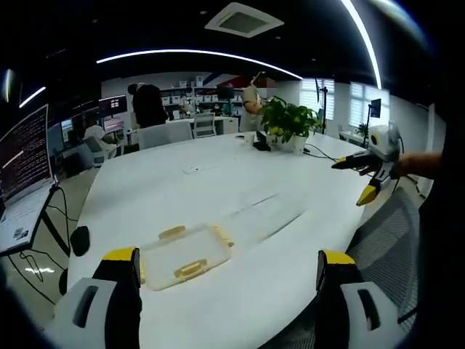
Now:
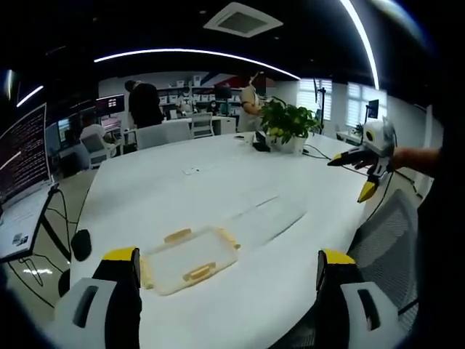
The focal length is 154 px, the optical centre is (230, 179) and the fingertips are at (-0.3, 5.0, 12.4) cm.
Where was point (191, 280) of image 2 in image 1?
[182, 276]
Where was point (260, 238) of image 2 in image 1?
[255, 236]
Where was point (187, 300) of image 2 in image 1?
[181, 296]
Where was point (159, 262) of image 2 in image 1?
[154, 259]
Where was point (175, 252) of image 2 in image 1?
[169, 249]
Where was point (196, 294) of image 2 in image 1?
[190, 290]
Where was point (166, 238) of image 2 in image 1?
[160, 234]
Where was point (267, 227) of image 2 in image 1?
[263, 225]
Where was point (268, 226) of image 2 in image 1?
[264, 224]
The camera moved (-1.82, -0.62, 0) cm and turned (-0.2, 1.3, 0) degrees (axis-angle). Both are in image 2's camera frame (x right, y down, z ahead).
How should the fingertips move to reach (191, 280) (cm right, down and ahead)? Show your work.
Same point in image 1: (182, 276)
Lens distortion: too large to triangulate
Depth by eye ≈ 20.8 cm
Right of the camera ≈ -6.4 cm
Down from the camera ≈ 16.5 cm
Offset = (right, down, depth) − fingertips = (-6.4, 16.5, 20.8) − (-0.3, 5.0, 12.4) = (-6.1, 11.5, 8.4) cm
If I closed now, would that point be between the fingertips? no
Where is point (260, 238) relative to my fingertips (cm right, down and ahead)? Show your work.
Same point in image 1: (255, 236)
Lens distortion: small
With the camera's turn undone = (255, 236) rotated by (0.2, -1.3, 0) degrees = (251, 235)
Parallax in x = 251 − 260 = -9 px, too small to triangulate
Depth by eye ≈ 31.6 cm
Right of the camera ≈ 6.6 cm
Down from the camera ≈ 12.8 cm
Offset = (right, down, depth) − fingertips = (6.6, 12.8, 31.6) − (-0.3, 5.0, 12.4) = (6.9, 7.8, 19.2) cm
If I closed now, would that point be between the fingertips? no
